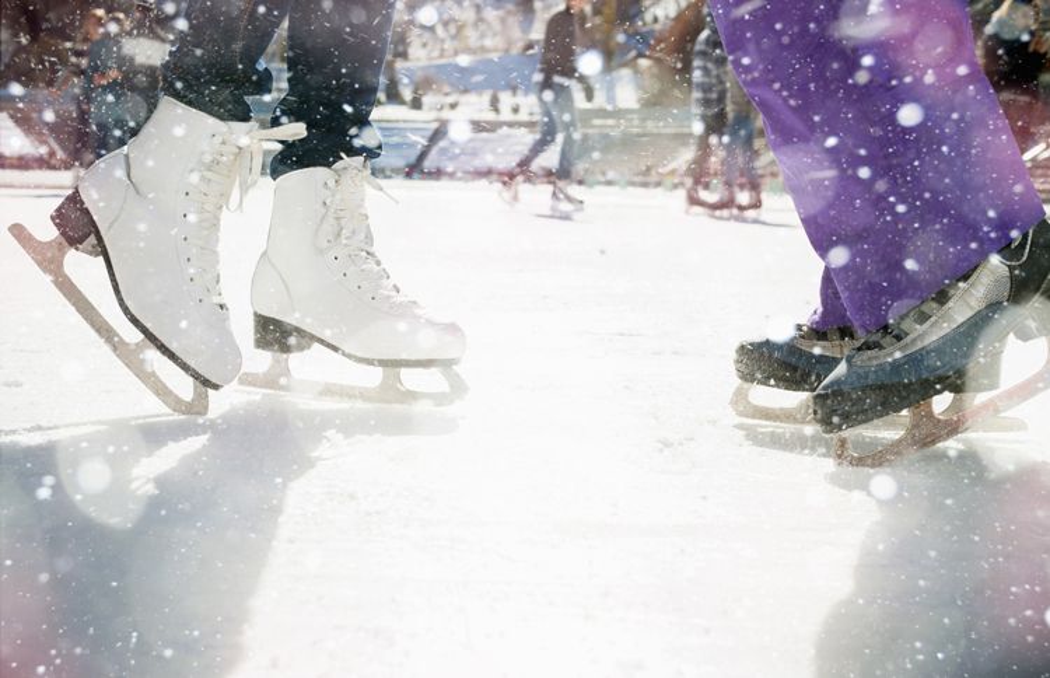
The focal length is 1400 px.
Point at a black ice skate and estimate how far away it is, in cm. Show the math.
Position in the image: (814, 370)
Opposite edges: (735, 364), (1024, 426)
Size in pixels = √((1024 − 735)² + (426 − 364)²) = 296 px
Actual size ≈ 31.8 cm
Depth = focal length × actual size ÷ size in pixels = 1400 × 31.8 ÷ 296 = 150.4 cm
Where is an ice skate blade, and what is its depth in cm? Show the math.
Position in the image: (878, 425)
Opposite edges: (730, 405), (1026, 425)
Size in pixels = √((1026 − 730)² + (425 − 405)²) = 297 px
Actual size ≈ 32.0 cm
Depth = focal length × actual size ÷ size in pixels = 1400 × 32.0 ÷ 297 = 150.8 cm
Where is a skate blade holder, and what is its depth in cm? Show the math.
Position in the image: (354, 392)
Opposite edges: (240, 378), (466, 392)
Size in pixels = √((466 − 240)² + (392 − 378)²) = 226 px
Actual size ≈ 25.2 cm
Depth = focal length × actual size ÷ size in pixels = 1400 × 25.2 ÷ 226 = 156.1 cm
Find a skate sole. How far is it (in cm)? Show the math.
Position in the image: (305, 339)
Opposite edges: (255, 331), (457, 364)
Size in pixels = √((457 − 255)² + (364 − 331)²) = 205 px
Actual size ≈ 22.8 cm
Depth = focal length × actual size ÷ size in pixels = 1400 × 22.8 ÷ 205 = 155.7 cm
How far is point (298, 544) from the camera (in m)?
1.155
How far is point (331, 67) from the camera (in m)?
1.591
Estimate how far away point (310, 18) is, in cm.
157.6
